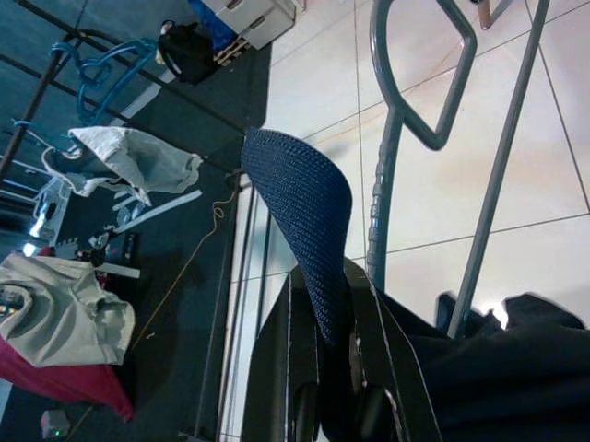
How far would I have to move to get from the cloth located at [304, 193] to the spot at pixel [239, 311] in a straight line? Report lengths in cm. Just the number. Answer: 128.4
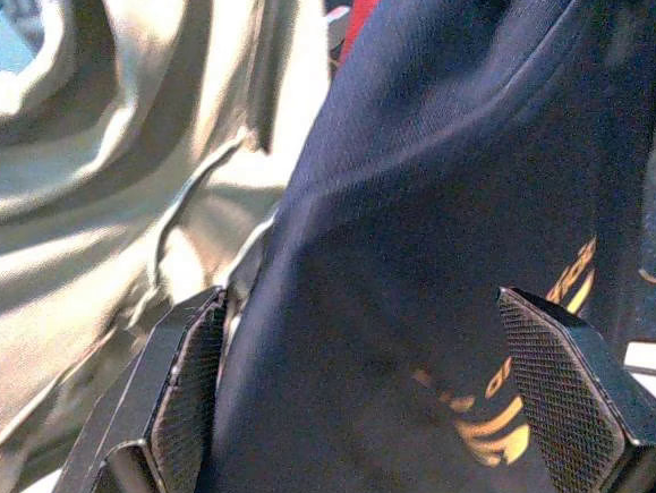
How far would I have to move to get from the spot at pixel [212, 421] to the spot at pixel [508, 315] in a straight line? Report lengths in cm. Just the number. Answer: 7.2
